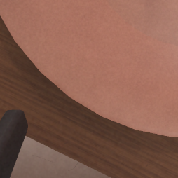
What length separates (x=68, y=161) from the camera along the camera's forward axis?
1.482 ft

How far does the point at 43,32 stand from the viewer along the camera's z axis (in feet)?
0.604

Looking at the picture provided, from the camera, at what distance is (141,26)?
0.631ft

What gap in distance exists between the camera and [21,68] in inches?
8.13

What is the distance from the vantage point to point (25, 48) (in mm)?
183

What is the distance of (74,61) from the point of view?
187 millimetres
